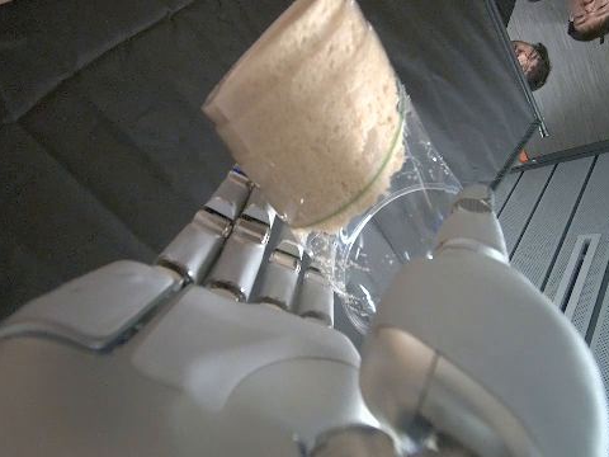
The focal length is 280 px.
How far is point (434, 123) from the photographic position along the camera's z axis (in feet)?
2.559

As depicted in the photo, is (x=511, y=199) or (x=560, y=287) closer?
(x=560, y=287)

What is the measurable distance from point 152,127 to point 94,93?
85 millimetres

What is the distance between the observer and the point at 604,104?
5.414ft

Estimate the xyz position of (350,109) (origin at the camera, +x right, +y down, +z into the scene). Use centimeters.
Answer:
(1.4, -3.2, 8.5)

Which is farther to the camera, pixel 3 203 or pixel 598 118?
pixel 598 118

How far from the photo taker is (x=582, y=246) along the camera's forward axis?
138.2 centimetres

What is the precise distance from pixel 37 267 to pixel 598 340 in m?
1.687

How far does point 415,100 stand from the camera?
2.458 feet

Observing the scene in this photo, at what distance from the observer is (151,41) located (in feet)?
1.550

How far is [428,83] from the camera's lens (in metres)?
0.774

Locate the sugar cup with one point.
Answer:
(333,165)

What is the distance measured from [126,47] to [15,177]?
0.782 ft

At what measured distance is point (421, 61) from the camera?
0.767 metres

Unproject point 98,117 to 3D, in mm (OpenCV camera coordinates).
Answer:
(-314, -156, 437)

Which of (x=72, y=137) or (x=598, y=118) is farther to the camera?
(x=598, y=118)

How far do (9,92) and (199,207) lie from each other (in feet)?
0.915

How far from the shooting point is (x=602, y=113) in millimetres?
1678
